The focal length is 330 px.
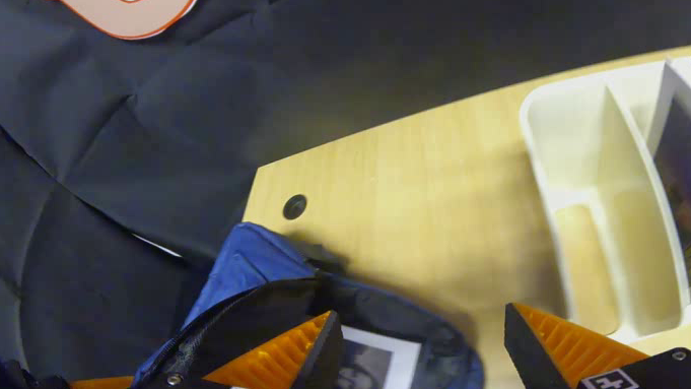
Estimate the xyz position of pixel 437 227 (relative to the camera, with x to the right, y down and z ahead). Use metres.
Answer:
(0.123, 0.051, 0.424)

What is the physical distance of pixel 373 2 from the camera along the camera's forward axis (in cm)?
31.9

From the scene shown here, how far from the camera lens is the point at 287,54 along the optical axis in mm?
408

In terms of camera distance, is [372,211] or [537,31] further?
[372,211]

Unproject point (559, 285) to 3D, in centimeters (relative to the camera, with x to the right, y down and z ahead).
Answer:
(23.6, 12.4, 29.9)

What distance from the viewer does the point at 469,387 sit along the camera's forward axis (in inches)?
10.38

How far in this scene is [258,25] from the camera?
0.358 metres

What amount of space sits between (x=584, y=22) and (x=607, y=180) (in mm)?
258

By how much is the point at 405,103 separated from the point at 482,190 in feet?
0.712

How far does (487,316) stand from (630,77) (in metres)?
0.323

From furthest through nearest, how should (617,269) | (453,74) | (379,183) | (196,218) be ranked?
1. (196,218)
2. (379,183)
3. (453,74)
4. (617,269)

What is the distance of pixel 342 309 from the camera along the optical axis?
0.349 m

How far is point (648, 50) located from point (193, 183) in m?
0.878

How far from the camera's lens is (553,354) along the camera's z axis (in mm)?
82

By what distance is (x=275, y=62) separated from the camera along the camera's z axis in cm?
42.2

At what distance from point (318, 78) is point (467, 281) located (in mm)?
382

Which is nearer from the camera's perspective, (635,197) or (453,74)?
(635,197)

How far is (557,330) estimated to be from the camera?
96mm

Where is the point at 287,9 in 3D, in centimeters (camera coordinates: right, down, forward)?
(-8.1, -24.7, 33.1)

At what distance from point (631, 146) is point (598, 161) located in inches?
3.42

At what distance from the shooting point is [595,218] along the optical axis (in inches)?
11.87

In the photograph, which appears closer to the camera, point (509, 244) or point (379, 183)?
point (509, 244)

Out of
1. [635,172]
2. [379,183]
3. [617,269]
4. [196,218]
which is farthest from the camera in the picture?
[196,218]
